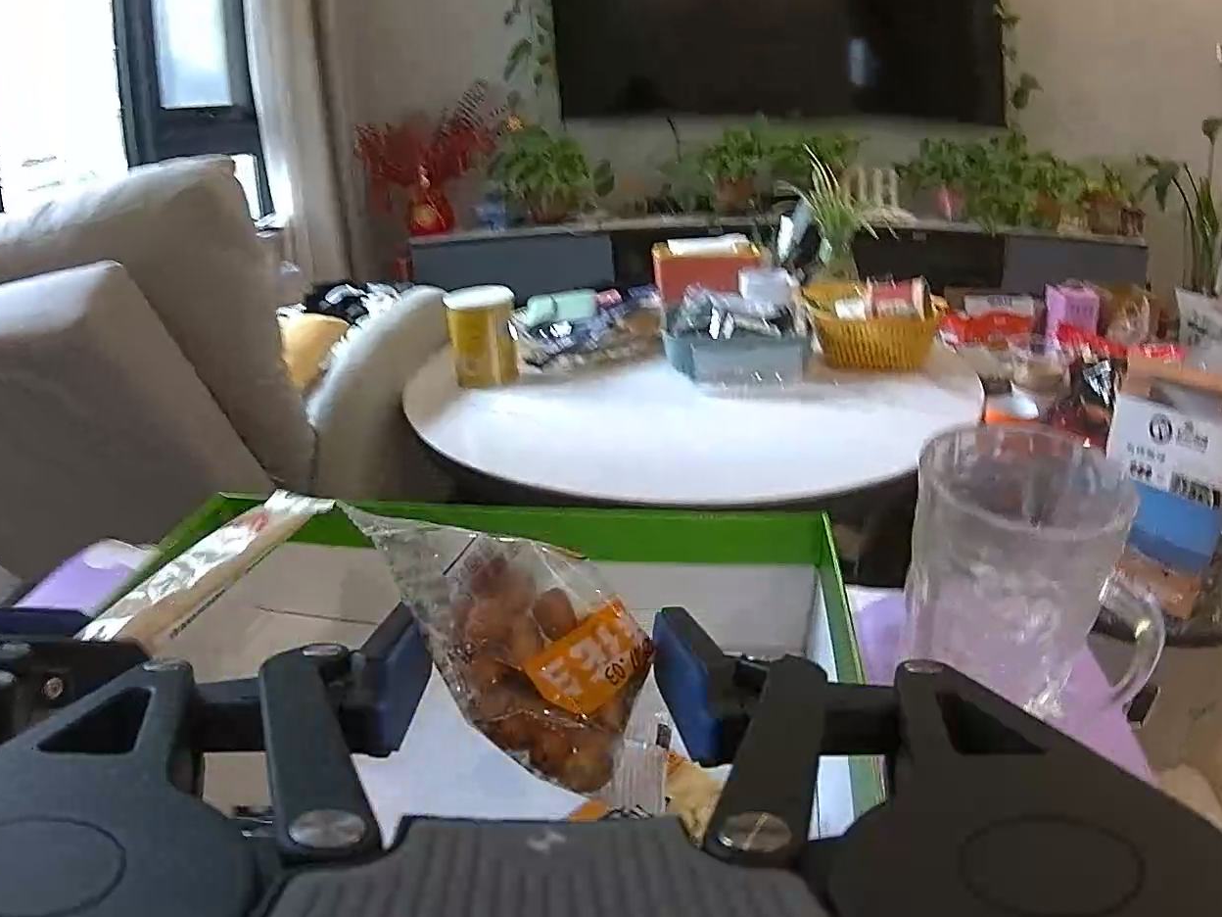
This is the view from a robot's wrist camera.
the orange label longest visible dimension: 2.0 cm.
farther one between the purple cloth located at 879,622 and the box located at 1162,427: The box.
